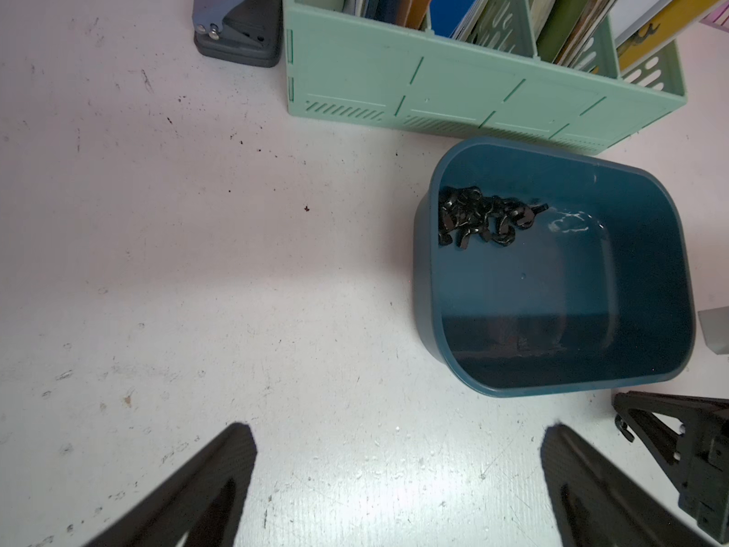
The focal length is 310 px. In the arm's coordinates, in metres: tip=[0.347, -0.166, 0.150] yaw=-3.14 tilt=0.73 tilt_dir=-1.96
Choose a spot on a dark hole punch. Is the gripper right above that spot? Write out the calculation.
Dark hole punch: pixel (236, 33)
Going straight down, the gripper lands at: (336, 380)
Gap right in the image ≈ -0.082 m
Gap up in the image ≈ 0.228 m
Image right, in the arm's axes = (cos(yaw), sin(yaw)) = (cos(-3.14), sin(-3.14)) = (-1.000, -0.002)
Image up, in the arm's axes = (-sin(yaw), cos(yaw)) = (0.002, -1.000)
Move = gap right × image right + gap up × image up = -0.082 × (-1.000, -0.002) + 0.228 × (0.002, -1.000) = (0.082, -0.228) m
Goal = tip + move = (0.347, -0.166) + (0.082, -0.228) = (0.429, -0.394) m
Distance to move = √(0.082² + (-0.228)²) = 0.242 m
Lined up (within 0.02 m)? 0.242 ≥ 0.02, so no
